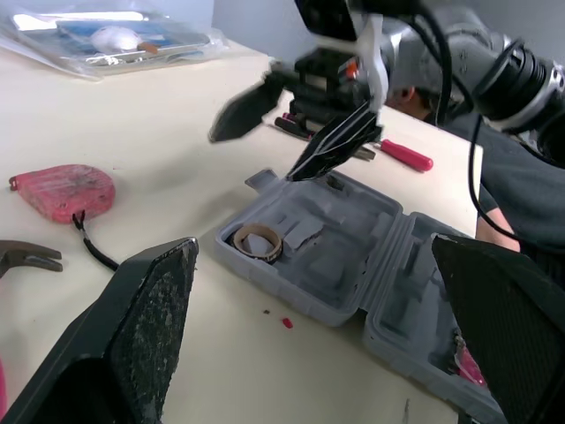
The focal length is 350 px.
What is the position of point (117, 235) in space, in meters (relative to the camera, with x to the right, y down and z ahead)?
(-0.124, 0.017, 0.256)

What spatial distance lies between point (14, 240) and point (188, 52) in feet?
1.816

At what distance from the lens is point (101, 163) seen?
1.075 ft

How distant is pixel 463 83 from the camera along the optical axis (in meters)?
0.274

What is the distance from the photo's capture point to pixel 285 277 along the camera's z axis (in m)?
0.250

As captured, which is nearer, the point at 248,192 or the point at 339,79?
the point at 339,79

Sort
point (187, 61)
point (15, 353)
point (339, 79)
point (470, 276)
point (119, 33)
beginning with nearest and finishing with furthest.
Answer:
point (470, 276)
point (15, 353)
point (339, 79)
point (119, 33)
point (187, 61)

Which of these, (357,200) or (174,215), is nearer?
(174,215)

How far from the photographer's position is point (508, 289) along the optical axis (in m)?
0.069

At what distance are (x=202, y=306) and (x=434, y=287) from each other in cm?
18.5

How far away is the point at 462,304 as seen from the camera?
8.8 cm

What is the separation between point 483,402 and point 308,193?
22.0 cm

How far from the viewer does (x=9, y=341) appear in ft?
0.582

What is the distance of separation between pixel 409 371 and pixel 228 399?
0.115 m

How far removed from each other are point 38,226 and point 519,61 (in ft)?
1.233

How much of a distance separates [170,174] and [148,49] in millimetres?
349

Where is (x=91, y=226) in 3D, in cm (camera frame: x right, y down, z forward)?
(-14.5, 1.0, 25.8)

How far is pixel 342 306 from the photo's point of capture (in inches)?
9.37

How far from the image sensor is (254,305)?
0.236m

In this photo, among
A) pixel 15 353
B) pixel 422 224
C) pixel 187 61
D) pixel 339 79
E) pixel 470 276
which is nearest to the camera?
pixel 470 276

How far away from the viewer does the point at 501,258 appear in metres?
0.075

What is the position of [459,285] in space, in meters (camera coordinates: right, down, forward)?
(0.045, 0.019, 0.089)

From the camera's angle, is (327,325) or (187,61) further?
(187,61)
